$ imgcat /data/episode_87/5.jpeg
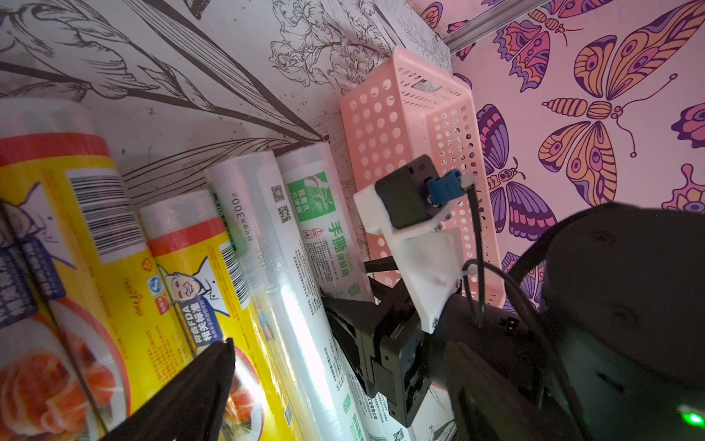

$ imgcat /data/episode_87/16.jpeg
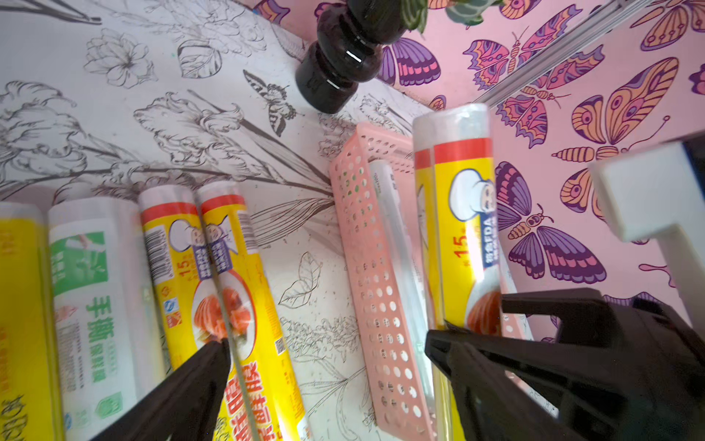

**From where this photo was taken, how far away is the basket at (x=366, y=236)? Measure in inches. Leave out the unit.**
11.5

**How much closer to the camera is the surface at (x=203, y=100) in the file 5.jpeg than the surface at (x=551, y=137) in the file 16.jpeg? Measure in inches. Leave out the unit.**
16.3

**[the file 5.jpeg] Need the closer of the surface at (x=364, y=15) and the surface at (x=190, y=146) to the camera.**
surface at (x=190, y=146)

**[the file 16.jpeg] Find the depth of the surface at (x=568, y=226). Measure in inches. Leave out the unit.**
22.2

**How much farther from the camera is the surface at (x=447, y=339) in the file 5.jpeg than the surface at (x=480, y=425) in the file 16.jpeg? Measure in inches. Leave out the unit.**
2.8

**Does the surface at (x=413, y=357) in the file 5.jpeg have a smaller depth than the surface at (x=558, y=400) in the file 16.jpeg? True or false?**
False

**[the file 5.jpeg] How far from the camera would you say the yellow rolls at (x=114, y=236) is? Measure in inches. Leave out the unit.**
4.4

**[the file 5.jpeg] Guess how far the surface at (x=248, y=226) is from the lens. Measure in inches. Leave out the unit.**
6.2

